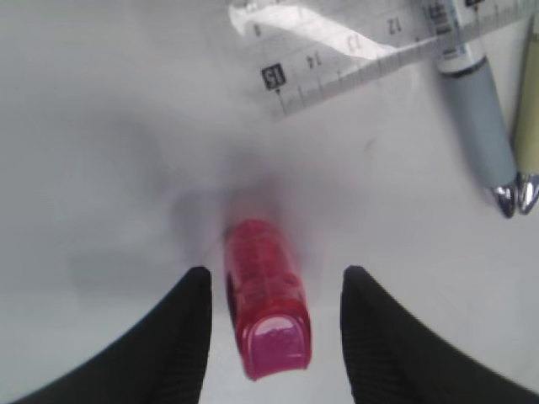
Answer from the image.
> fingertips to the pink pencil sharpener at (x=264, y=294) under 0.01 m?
No
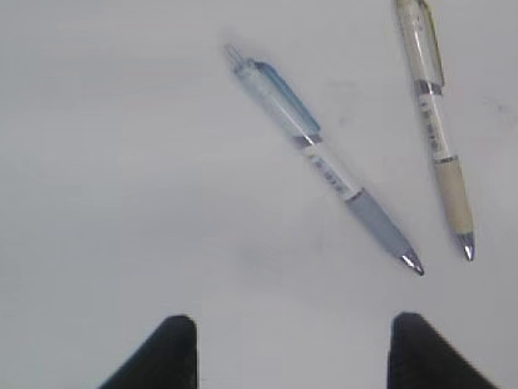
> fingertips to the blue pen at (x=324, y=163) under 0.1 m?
No
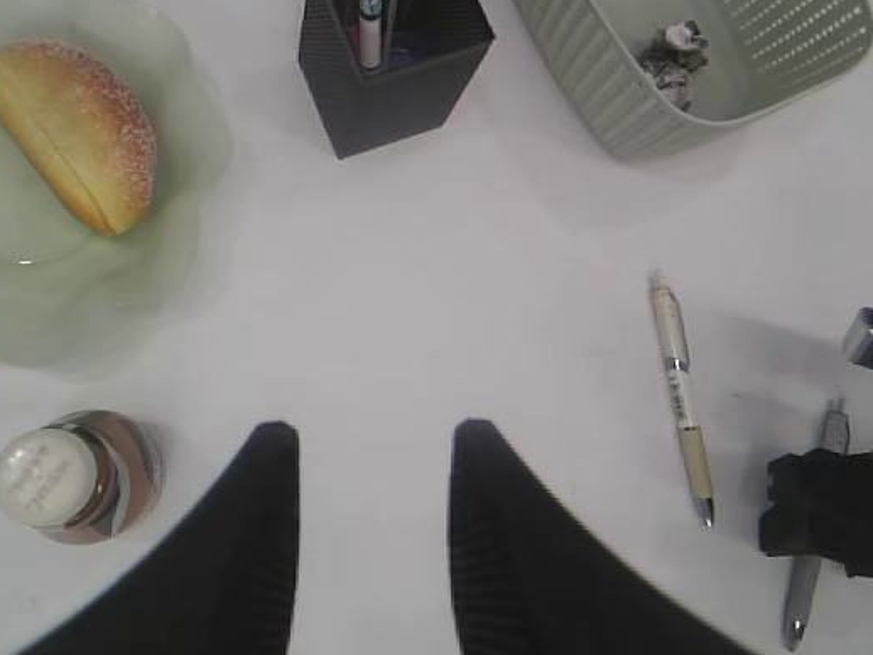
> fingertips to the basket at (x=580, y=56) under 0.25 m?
No
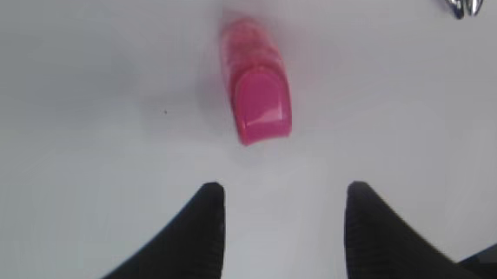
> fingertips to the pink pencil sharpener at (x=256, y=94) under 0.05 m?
Yes
